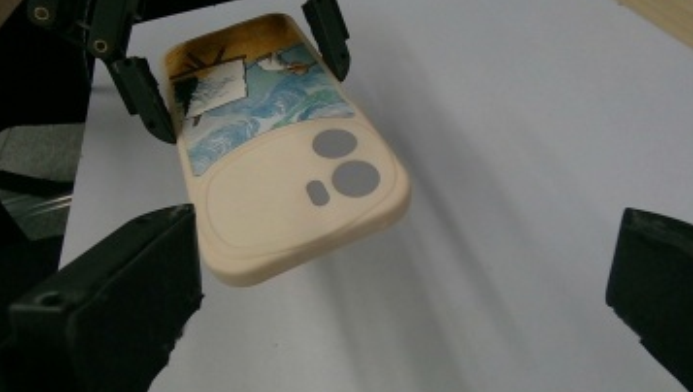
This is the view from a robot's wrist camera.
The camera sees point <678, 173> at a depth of 25.3 centimetres.
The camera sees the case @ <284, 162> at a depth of 16.8 centimetres.
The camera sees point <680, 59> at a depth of 31.3 centimetres.
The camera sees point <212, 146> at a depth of 17.9 centimetres.
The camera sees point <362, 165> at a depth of 16.2 centimetres.
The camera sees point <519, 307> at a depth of 22.2 centimetres.
